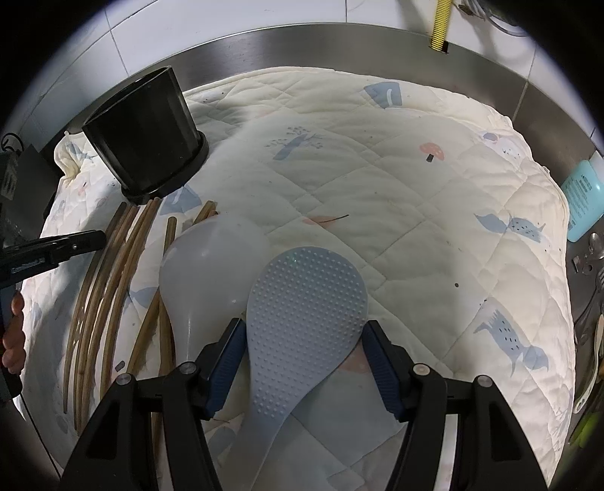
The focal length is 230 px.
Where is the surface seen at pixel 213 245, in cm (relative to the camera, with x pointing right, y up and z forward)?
(-5.9, 1.0, 14.5)

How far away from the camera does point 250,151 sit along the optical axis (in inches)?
8.13

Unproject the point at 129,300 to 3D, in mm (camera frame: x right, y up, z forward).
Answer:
(-137, -31, 143)

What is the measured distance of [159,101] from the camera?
0.128 m

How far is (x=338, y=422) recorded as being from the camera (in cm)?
9.9

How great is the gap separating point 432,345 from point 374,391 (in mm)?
43

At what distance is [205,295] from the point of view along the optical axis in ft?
0.419

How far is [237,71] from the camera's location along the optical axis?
0.710 feet

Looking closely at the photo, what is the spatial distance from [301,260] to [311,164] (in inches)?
4.01

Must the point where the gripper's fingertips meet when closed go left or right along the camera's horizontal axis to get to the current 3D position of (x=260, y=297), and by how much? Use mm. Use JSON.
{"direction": "left", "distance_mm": 24}

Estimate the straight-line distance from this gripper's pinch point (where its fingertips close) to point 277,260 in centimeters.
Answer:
4.0

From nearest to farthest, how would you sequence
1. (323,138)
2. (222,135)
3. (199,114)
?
1. (323,138)
2. (222,135)
3. (199,114)

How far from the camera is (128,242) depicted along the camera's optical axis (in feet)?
0.538

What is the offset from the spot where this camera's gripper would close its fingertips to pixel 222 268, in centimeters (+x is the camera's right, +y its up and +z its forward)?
(-5.1, 3.2, 0.8)

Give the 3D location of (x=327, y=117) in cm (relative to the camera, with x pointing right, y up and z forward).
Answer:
(2.7, 15.9, 22.1)

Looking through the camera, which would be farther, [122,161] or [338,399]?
[122,161]

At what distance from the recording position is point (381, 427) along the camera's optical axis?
0.095 meters

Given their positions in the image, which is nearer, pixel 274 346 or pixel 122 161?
pixel 274 346

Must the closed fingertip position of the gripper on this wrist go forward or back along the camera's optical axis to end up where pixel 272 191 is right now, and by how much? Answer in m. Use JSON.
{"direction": "forward", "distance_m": 0.049}

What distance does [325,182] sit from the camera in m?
0.177

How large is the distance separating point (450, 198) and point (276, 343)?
173 millimetres

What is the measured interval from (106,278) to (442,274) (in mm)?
270

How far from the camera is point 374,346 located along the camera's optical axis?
0.321ft

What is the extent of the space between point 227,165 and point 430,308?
0.206 meters

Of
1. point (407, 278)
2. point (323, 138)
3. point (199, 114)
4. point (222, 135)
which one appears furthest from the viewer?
point (199, 114)

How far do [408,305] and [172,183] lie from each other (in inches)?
8.71

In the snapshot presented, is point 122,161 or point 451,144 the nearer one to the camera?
point 122,161
